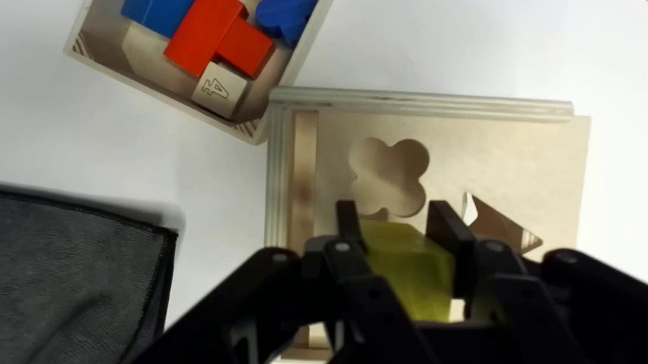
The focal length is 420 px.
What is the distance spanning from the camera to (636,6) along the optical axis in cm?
33.9

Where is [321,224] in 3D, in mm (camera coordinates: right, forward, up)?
(-1, 211, -21)

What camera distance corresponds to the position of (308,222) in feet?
0.69

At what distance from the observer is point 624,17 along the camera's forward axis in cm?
33.9

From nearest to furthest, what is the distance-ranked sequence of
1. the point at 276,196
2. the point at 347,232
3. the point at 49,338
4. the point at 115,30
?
the point at 347,232 < the point at 276,196 < the point at 115,30 < the point at 49,338

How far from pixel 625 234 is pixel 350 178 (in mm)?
292

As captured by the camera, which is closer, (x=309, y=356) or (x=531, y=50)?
(x=309, y=356)

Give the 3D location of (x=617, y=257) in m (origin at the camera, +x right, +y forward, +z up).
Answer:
(0.250, 0.369, -0.065)

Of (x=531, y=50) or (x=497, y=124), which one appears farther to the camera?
(x=531, y=50)

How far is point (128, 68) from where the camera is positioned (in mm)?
313

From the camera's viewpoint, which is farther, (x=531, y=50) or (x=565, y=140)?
(x=531, y=50)

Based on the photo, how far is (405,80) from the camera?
336 millimetres

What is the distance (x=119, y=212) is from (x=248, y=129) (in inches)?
5.74

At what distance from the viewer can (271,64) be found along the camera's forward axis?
32.3 centimetres

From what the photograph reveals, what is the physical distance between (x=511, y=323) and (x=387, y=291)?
0.03 meters

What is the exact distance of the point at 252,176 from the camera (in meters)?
0.34

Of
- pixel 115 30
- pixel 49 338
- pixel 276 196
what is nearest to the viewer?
pixel 276 196

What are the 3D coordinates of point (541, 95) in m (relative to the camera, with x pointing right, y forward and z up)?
(0.175, 0.345, 0.069)

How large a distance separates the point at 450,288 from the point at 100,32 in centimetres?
27.4

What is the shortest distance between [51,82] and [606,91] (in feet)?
1.44

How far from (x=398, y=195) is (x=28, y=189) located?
0.29m

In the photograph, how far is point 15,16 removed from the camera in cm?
31.2

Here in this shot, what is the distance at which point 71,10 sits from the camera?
313mm
